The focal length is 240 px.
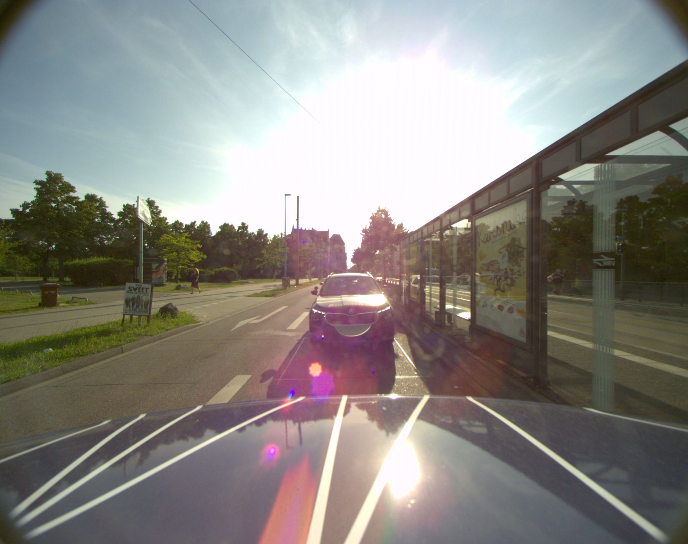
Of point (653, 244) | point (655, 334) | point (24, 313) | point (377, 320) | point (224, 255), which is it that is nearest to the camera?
point (377, 320)

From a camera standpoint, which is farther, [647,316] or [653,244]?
[653,244]

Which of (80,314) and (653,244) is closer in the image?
(80,314)

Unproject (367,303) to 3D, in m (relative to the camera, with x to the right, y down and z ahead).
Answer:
(0.54, 0.71, 5.96)

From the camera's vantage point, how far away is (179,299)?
45.0 feet

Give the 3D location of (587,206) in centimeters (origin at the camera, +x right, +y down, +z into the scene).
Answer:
(385, -108, 385)

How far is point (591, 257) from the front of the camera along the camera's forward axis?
22.1 m

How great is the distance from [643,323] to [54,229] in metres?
50.1

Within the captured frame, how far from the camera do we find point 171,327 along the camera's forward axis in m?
7.16

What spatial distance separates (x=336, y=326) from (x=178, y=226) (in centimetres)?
4913

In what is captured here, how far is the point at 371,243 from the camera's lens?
16559mm

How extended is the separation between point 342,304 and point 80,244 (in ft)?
146

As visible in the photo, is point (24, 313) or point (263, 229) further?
point (263, 229)

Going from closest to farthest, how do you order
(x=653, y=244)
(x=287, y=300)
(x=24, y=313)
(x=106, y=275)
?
(x=24, y=313) < (x=287, y=300) < (x=653, y=244) < (x=106, y=275)

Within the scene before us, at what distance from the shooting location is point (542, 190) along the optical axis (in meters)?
2.57

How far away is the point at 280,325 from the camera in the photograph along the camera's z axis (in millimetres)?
7942

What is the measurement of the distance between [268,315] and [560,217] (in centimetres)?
916

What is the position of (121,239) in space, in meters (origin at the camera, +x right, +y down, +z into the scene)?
(-34.34, -5.43, 37.13)

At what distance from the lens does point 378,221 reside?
16.5 m

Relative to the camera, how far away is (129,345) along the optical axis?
544cm

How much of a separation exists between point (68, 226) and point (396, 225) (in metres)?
39.8

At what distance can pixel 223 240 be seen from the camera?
166ft

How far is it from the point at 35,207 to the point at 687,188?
49.1 metres
